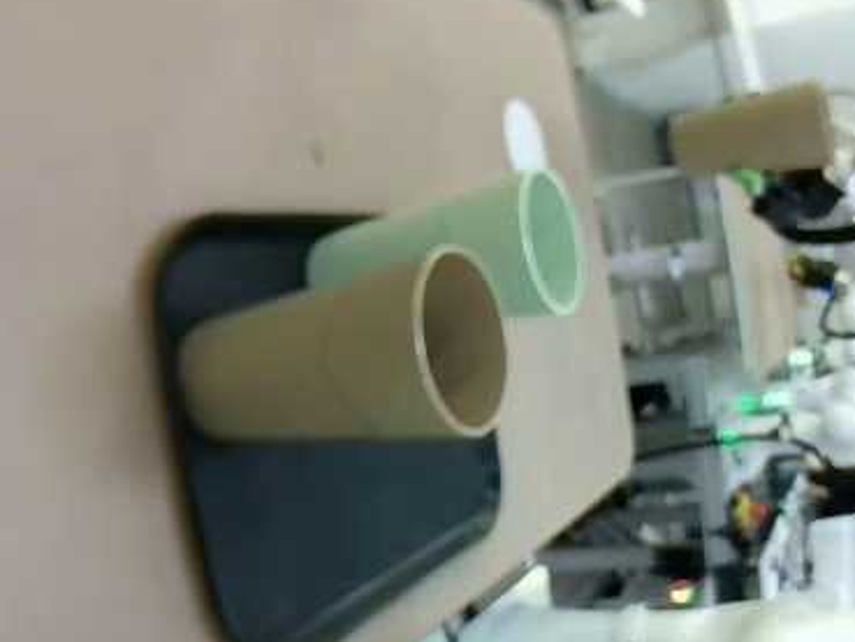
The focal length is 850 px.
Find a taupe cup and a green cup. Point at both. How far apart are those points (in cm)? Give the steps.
Taupe cup: pixel (392, 351), depth ≈ 35.0 cm
Green cup: pixel (515, 223), depth ≈ 44.7 cm
Difference in the image plane ≈ 9.7 cm
Depth difference = 44.7 - 35.0 = 9.7 cm
Distance = √(difference in the image plane² + depth difference²) = √(9.7² + 9.7²) = 13.7 cm
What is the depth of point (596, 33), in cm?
356.0
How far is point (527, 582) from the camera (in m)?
1.089
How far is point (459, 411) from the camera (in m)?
0.398
